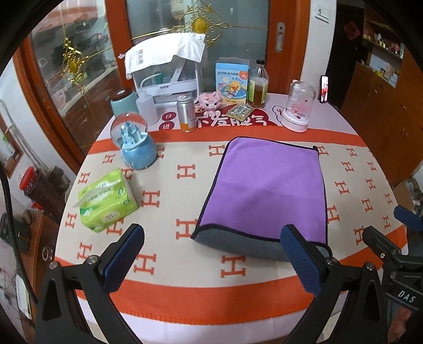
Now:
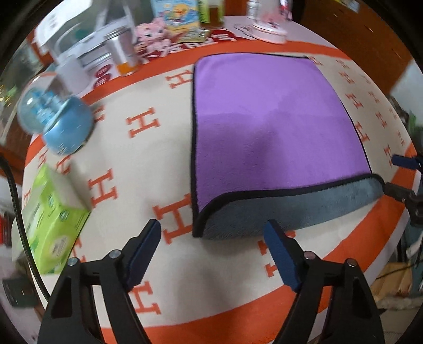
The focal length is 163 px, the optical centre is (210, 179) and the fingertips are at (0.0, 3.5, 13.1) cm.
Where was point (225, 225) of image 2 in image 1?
[206, 239]
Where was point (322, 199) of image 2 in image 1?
[268, 245]
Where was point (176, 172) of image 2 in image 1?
[194, 206]
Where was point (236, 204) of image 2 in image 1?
[213, 230]
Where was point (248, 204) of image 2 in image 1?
[220, 232]
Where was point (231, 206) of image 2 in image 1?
[211, 230]
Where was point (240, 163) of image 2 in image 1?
[227, 212]
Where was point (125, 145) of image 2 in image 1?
[171, 181]
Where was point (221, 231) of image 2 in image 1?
[203, 242]
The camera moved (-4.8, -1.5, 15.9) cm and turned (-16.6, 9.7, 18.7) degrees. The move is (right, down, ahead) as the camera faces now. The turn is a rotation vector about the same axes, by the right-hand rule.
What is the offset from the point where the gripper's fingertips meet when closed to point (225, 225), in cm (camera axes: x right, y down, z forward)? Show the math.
Same point in image 1: (206, 239)
Lens distortion: small
Corrected for the turn = (206, 239) rotated by (16.6, -9.7, -18.7) degrees = (191, 193)
Shift in x = 191 - 225 = -34 px
Pixels from centre = 191 - 210 = -19 px
Depth = (focal length · move right - pixels from centre · move ahead) / shift = (163 · (-4.8) - (-19) · 15.9) / (-34) = (-782.4 - (-302.1)) / (-34) = -480.3 / (-34) = 14.1 cm
Right of the camera ≈ 1.3 cm
Down from the camera ≈ 4.2 cm
From the fingertips = (right, down, depth) - fingertips = (1.3, 4.2, 14.1) - (0.0, 3.5, 13.1) = (1.3, 0.7, 1.0) cm
If I closed now, would that point be between the fingertips? maybe
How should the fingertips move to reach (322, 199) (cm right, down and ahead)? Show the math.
Same point in image 1: (268, 245)
Lens distortion: too large to triangulate
Estimated depth ≈ 15.4 cm
Right of the camera ≈ 12.9 cm
Down from the camera ≈ 2.3 cm
From the fingertips = (right, down, depth) - fingertips = (12.9, 2.3, 15.4) - (0.0, 3.5, 13.1) = (12.9, -1.2, 2.3) cm
If I closed now, would that point be between the fingertips? no
